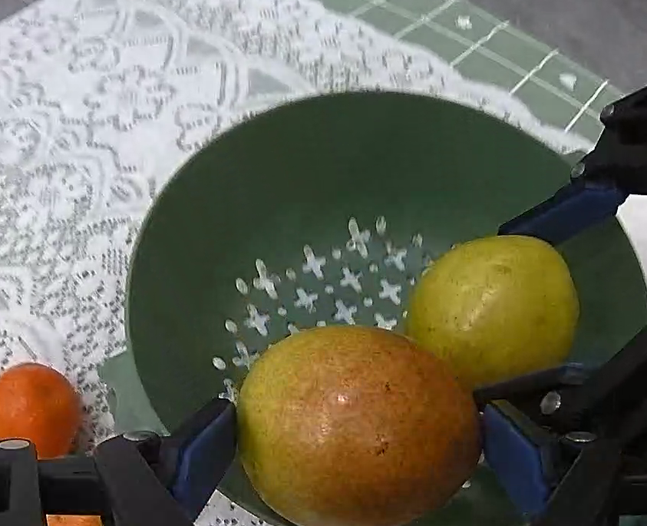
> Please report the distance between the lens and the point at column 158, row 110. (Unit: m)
0.361
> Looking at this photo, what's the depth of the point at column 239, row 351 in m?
0.261
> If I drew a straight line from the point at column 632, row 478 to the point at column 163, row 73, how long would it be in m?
0.386
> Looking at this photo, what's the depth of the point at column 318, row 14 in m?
0.433
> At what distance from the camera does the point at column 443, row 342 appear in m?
0.187
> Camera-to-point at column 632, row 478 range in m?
0.084
